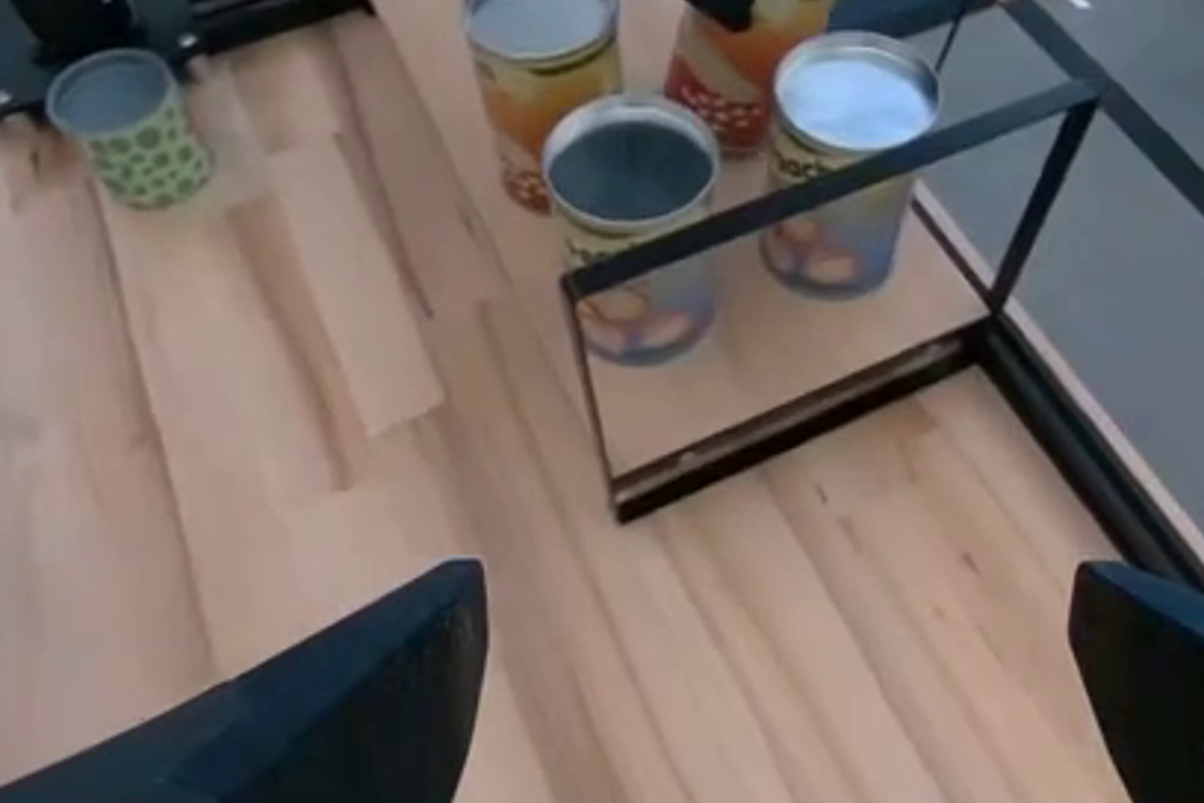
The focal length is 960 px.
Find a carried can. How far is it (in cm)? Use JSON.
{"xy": [860, 87], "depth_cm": 39.2}
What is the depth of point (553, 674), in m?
0.42
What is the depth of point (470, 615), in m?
0.10
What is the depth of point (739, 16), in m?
0.41
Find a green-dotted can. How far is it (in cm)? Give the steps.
Location: (116, 110)
Endpoints: (90, 151), (182, 104)
Size in pixels = sqrt((182 - 90)^2 + (151 - 104)^2) = 103 px
Actual size: about 5.2 cm
Distance = focal length * actual size / size in pixels = 960 * 5.2 / 103 = 48.5 cm
